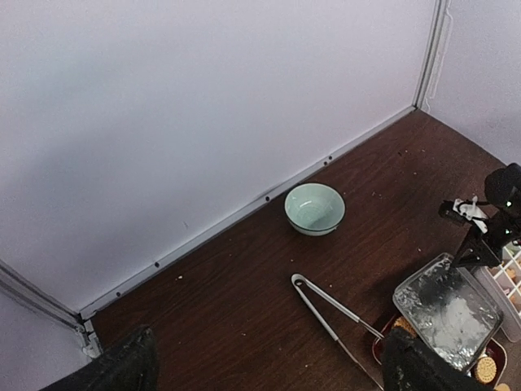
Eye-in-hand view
(1) To lose sight of the lid near <453, 314> as quickly as possible by panning, which way should the camera go, left or right?
Solution: Left
(2) If the robot shifts sideways to the camera's left, does it go toward or away from the lid near <453, 314>?
Solution: Away from
